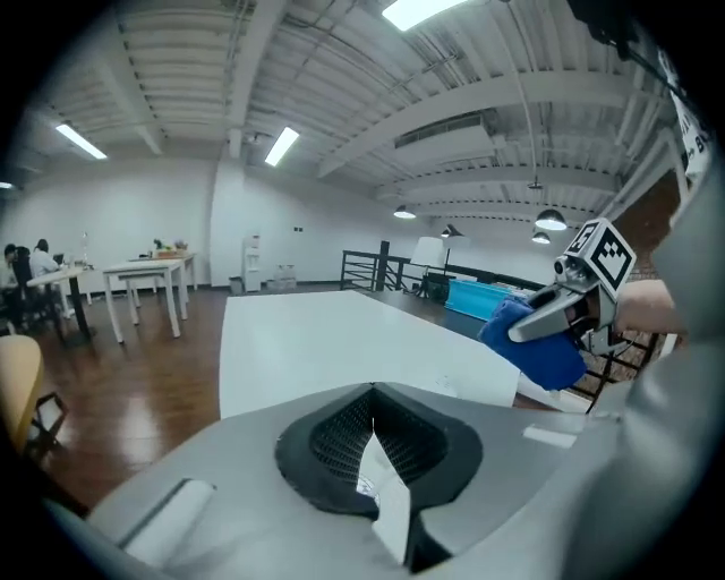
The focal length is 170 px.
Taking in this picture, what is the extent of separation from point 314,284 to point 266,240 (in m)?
1.45

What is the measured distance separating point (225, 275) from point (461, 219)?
20.756 ft

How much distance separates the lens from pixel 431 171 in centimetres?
299.6

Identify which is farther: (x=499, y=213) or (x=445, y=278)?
(x=499, y=213)

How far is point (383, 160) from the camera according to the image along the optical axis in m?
2.85

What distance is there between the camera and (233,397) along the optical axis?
0.596ft

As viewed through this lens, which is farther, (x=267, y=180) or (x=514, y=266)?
(x=514, y=266)

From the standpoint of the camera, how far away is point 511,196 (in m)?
2.98

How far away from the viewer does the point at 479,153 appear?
169.0 cm

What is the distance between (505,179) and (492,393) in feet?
11.54

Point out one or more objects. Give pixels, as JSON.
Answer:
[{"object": "cloth", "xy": [537, 347]}]

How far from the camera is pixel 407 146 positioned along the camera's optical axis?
200.3 cm

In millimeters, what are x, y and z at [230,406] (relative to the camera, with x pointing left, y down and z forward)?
(180, 153, 165)

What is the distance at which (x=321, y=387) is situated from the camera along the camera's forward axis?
24.2 cm

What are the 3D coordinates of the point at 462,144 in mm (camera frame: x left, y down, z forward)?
(-1258, -1913, 1626)

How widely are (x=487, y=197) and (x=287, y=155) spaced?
469.8 centimetres

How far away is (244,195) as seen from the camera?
2.57 metres

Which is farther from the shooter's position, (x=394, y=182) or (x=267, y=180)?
(x=394, y=182)
